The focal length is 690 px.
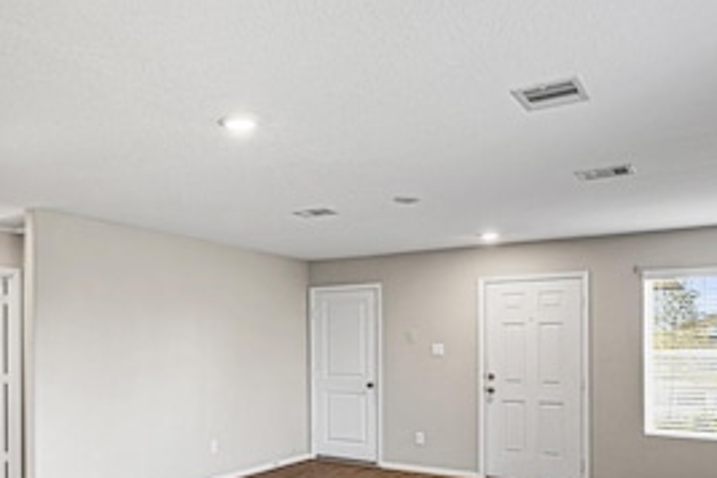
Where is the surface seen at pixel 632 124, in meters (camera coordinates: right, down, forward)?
(1.20, -0.49, 3.60)

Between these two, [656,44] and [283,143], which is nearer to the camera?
[656,44]

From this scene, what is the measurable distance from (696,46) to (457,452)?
18.0 feet

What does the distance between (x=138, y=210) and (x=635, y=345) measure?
181 inches

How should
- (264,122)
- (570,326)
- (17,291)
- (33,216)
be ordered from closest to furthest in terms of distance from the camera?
(264,122) < (33,216) < (17,291) < (570,326)

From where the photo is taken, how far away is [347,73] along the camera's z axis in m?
2.76

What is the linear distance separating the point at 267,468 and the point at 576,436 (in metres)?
3.11

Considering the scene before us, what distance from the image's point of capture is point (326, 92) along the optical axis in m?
2.93

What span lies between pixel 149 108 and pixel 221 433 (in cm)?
454

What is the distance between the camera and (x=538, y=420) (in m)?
7.07

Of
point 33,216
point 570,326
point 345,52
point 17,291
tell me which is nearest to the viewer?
point 345,52

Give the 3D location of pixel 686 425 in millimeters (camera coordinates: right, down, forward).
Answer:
(2777, 1695, 6550)

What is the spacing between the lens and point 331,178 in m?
4.36

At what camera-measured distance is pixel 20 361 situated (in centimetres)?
568

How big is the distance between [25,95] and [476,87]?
1.82 m

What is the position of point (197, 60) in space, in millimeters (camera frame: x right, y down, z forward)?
(-603, -628, 2523)

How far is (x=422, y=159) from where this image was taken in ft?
13.3

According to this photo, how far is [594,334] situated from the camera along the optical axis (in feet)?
22.8

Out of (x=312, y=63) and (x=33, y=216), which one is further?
(x=33, y=216)

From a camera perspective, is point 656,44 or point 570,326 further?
point 570,326

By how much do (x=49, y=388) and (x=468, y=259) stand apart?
4501 mm

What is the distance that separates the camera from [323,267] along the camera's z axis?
27.6 feet

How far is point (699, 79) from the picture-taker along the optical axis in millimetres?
3061
